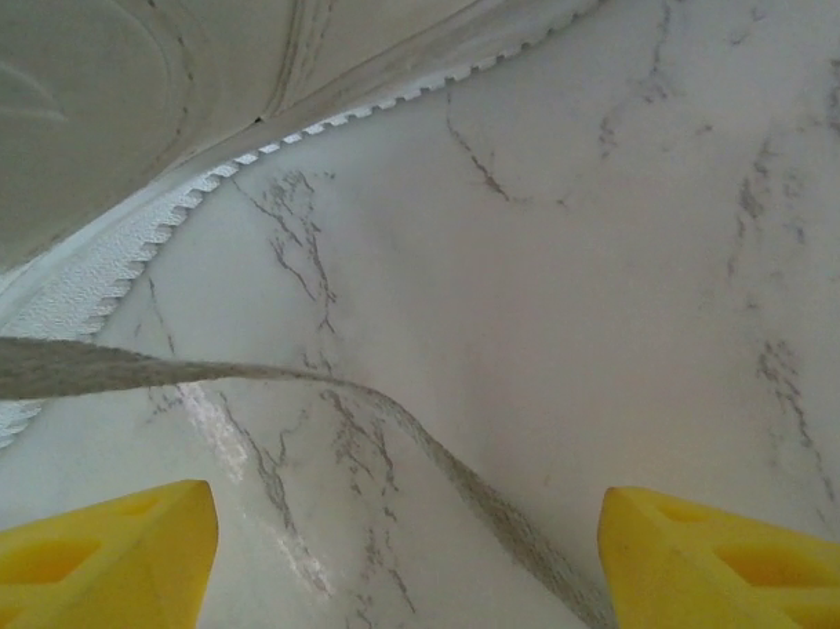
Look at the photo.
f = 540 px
### sideways offset the sole at pixel (44, 301) vs gripper
About 7.6 cm left, I think.

### From the gripper's perspective, how far above or below its aim is the sole at pixel (44, 301)?
Looks like 2.5 cm up.

### how far till the fingertips are even with the sole at pixel (44, 301)
3.2 cm from the fingertips.

